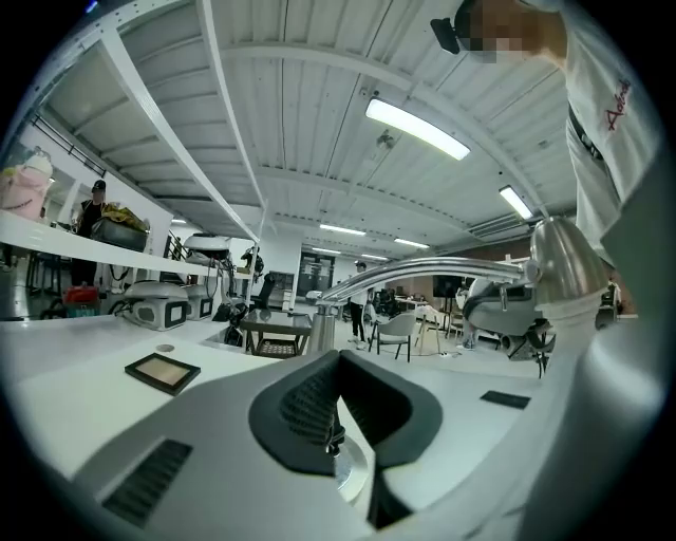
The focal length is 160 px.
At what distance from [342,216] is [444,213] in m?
2.40

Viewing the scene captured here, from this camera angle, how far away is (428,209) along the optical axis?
9.687ft

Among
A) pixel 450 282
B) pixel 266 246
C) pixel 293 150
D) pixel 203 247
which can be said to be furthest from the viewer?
pixel 266 246

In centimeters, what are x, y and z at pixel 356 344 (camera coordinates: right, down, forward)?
(39.9, 141.4, 273.0)

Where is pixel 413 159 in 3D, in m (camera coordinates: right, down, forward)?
(1.104, -1.522, 1.851)

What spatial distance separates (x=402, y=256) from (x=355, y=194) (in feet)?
10.42

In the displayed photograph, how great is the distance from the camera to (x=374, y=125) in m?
1.45

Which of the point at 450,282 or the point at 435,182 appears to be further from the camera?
the point at 450,282

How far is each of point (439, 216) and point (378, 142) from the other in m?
2.50

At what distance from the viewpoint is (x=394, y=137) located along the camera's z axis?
5.199 feet

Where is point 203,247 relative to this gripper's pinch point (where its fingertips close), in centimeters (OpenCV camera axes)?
(-82.0, -17.6, 71.5)

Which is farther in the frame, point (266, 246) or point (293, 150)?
point (266, 246)

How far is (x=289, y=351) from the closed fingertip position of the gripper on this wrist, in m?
1.57

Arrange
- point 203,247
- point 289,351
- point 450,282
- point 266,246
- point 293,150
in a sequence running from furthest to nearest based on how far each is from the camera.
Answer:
point 266,246, point 450,282, point 293,150, point 289,351, point 203,247

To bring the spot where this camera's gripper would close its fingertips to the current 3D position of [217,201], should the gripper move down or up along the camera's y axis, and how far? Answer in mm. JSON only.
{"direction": "up", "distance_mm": 423}

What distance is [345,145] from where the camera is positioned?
1820 mm

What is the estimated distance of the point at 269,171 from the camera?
232.6cm

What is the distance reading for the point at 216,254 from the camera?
0.94m

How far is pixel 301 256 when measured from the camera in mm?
4715

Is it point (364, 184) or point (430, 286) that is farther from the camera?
point (430, 286)

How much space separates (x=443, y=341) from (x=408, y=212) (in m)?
2.94

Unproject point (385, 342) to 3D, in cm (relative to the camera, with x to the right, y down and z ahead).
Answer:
(59.0, 88.3, 172.3)

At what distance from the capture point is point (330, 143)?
71.02 inches

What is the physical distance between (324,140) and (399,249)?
13.033 ft

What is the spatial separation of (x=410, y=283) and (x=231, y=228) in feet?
18.15

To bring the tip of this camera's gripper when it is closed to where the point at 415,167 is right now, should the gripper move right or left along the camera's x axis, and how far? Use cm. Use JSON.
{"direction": "right", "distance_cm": 119.6}

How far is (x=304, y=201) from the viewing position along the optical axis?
11.140 feet
